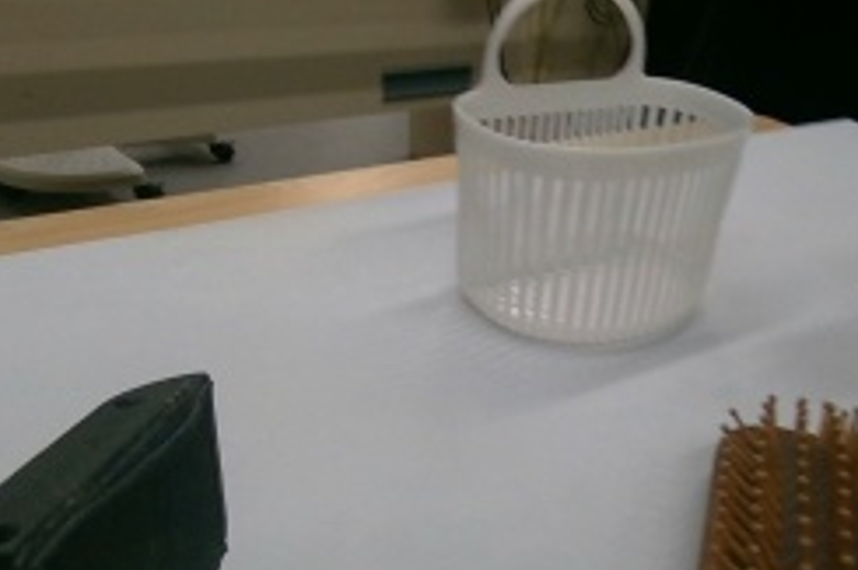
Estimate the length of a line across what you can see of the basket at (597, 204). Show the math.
Actual size ~ 12.0 cm
Opposite edges: (457, 127), (726, 204)
Size in the image = sqrt((726 - 457)**2 + (204 - 127)**2) = 280 px
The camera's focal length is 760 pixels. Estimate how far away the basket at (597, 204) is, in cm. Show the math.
Distance from the camera = focal length * actual size / size in the image = 760 * 12.0 / 280 = 32.6 cm
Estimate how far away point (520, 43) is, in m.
1.610
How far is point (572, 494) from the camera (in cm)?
26.4
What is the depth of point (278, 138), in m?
2.114
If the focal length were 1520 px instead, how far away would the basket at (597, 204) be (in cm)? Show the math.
Distance from the camera = focal length * actual size / size in the image = 1520 * 12.0 / 280 = 65.1 cm
